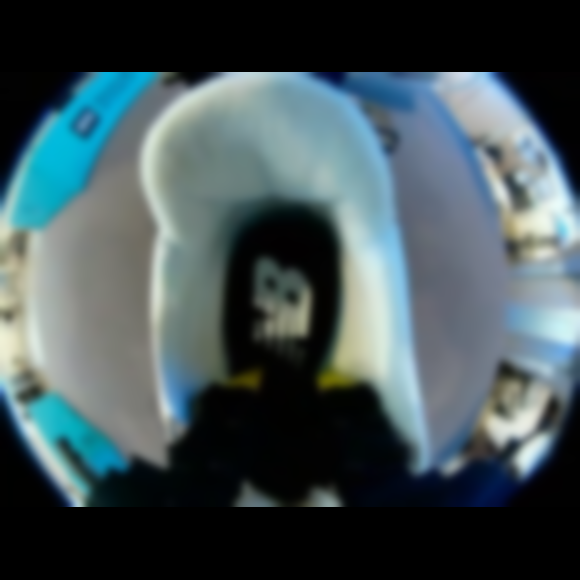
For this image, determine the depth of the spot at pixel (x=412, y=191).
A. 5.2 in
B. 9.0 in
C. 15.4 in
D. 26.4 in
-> A.
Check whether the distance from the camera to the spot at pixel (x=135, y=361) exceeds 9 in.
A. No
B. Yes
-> A.
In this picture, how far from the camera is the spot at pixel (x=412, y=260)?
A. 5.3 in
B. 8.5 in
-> A.
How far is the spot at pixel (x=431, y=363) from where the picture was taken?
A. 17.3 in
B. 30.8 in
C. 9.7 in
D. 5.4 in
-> D.
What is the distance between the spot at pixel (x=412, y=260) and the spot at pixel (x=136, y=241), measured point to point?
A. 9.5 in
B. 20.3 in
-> A.
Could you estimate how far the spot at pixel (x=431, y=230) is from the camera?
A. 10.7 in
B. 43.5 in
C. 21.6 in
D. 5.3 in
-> D.
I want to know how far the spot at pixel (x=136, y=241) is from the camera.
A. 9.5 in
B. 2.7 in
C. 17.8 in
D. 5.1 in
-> D.
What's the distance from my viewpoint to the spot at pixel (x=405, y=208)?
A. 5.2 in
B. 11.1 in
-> A.
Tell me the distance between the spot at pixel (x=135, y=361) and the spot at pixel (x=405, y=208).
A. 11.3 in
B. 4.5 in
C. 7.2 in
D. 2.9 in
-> A.
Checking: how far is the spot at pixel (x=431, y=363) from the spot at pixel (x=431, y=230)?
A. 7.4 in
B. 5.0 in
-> B.
